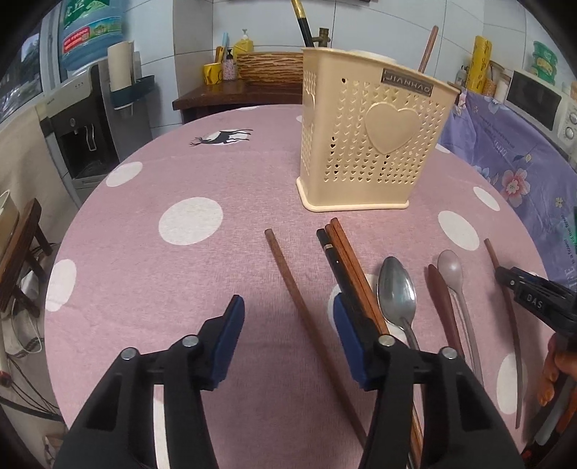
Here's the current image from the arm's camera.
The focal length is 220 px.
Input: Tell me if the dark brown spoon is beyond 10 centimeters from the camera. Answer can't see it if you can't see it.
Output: yes
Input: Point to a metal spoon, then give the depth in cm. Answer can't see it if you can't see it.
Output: (x=396, y=292), 14.7 centimeters
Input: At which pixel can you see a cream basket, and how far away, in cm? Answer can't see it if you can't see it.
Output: (x=371, y=144), 16.9 centimeters
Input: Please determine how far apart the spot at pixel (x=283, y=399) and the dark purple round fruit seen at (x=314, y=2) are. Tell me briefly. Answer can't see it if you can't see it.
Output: can't see it
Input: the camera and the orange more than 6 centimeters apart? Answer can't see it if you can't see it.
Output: can't see it
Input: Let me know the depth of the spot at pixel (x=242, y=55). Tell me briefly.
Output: I'd estimate 55.3 centimeters.
